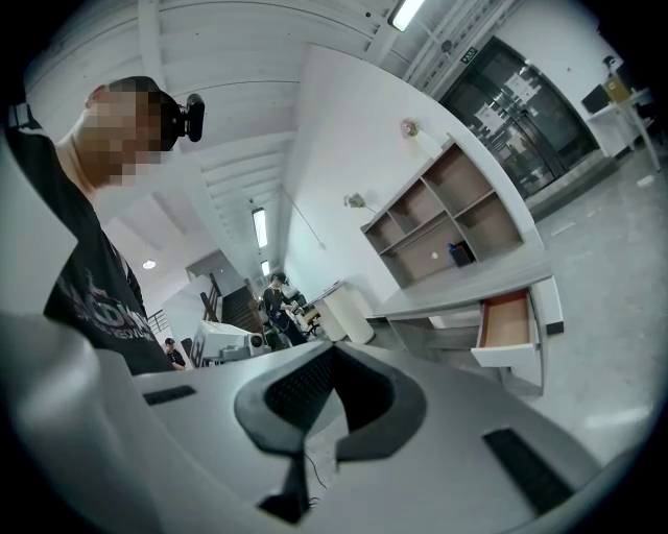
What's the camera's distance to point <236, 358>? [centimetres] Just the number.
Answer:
11.8
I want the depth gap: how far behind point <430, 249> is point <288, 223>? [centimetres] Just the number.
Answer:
125.3
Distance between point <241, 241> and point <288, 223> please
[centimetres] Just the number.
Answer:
74.5
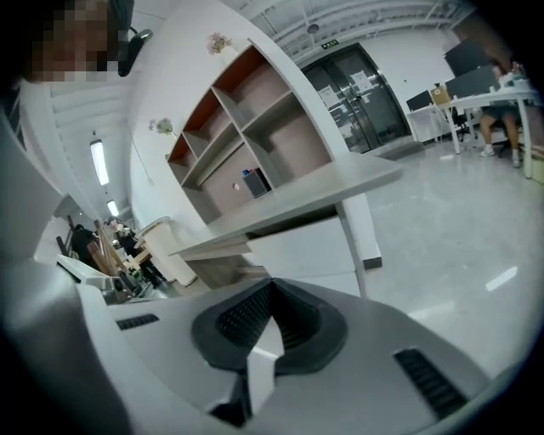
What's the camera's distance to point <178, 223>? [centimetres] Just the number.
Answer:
94.5
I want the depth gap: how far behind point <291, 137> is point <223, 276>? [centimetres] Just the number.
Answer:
20.8
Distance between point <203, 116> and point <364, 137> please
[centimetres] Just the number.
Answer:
202.5
